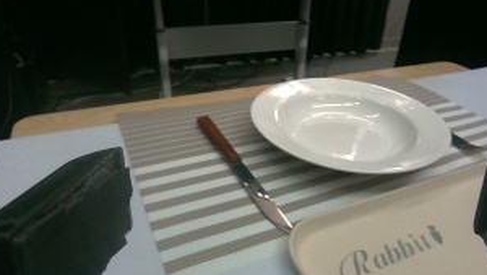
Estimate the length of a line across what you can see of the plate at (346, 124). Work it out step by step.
Physical size: about 20.3 cm
Edge pixels: (252, 109), (448, 142)
Apparent size = sqrt((448 - 252)^2 + (142 - 109)^2) = 199 px
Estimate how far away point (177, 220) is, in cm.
28.8
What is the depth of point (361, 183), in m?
0.344
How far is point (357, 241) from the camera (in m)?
0.276
